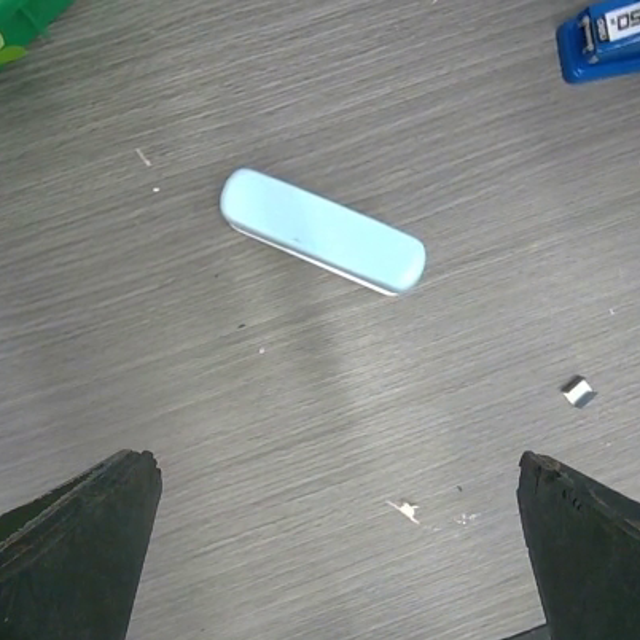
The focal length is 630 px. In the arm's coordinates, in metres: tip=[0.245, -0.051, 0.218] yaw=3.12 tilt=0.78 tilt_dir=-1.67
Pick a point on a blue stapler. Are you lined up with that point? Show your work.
Blue stapler: at (618, 39)
Spot straight below the gripper: (307, 381)
Offset right in the image: about 0.153 m
Offset up in the image: about 0.175 m
Image right, in the arm's axes = (cos(yaw), sin(yaw)) = (cos(3.12), sin(3.12)) = (-1.000, 0.022)
Image up, in the arm's axes = (-sin(yaw), cos(yaw)) = (-0.022, -1.000)
Move = offset right * image right + offset up * image up = 0.153 * (-1.000, 0.022) + 0.175 * (-0.022, -1.000) = (-0.157, -0.172) m
New position = tip + move = (0.245, -0.051) + (-0.157, -0.172) = (0.088, -0.223) m
Distance to move = sqrt((-0.157)^2 + (-0.172)^2) = 0.233 m
Lined up (within 0.02 m)? 0.233 >= 0.02, so no
